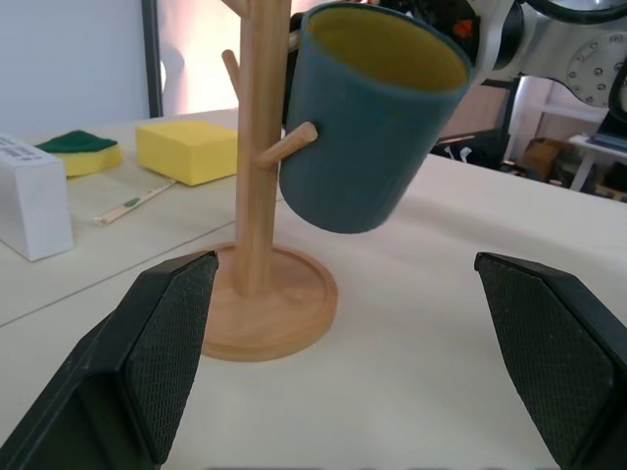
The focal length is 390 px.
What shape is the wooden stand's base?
A round, flat disc
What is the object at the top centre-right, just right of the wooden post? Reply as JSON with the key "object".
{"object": "mug"}
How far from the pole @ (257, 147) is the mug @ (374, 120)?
7.4 cm
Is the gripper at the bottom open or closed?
The gripper is open.
